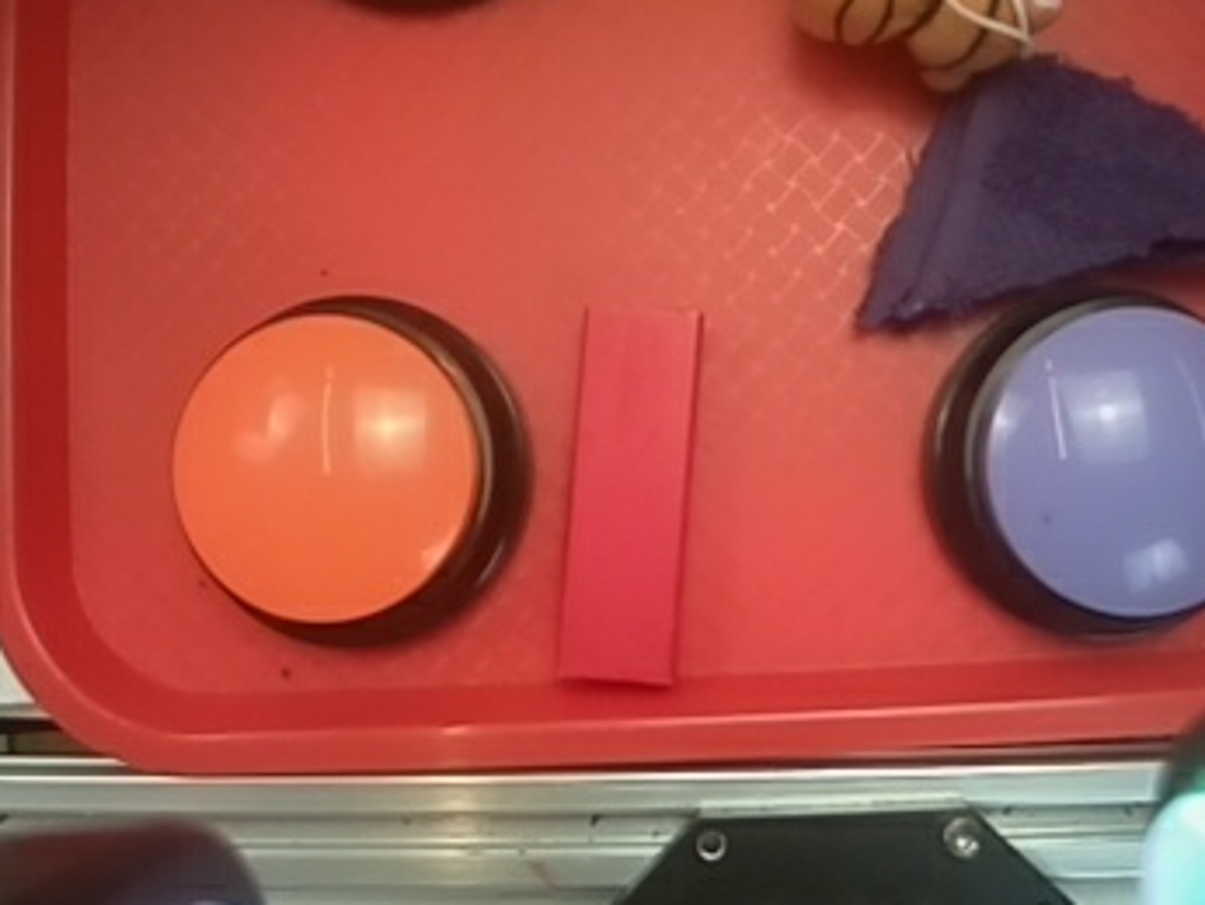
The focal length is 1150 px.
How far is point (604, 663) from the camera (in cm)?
27.7
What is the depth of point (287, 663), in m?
0.289
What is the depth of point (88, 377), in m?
0.292
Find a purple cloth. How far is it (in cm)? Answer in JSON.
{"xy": [1050, 179], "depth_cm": 27.8}
